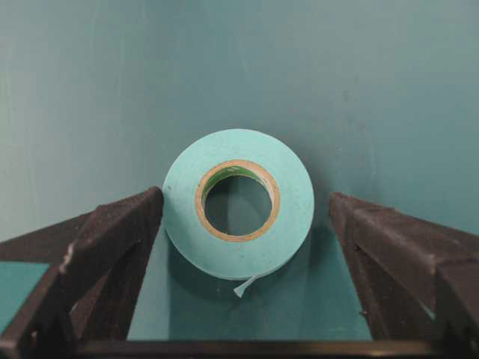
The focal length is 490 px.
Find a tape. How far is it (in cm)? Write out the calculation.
Location: (250, 153)
Endpoints: (184, 150), (291, 256)
Span in the image = √((291 − 184)² + (256 − 150)²) = 151 px
Actual span ≈ 5.3 cm
Distance = focal length × actual span ÷ span in the image = 490 × 5.3 ÷ 151 = 17.2 cm
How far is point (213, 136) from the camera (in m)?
0.176
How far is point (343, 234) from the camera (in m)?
0.150
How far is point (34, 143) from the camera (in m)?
0.189
